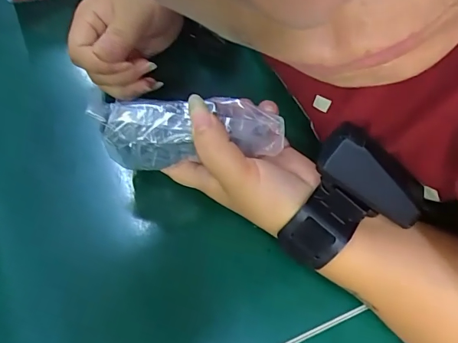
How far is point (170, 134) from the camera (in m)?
0.26
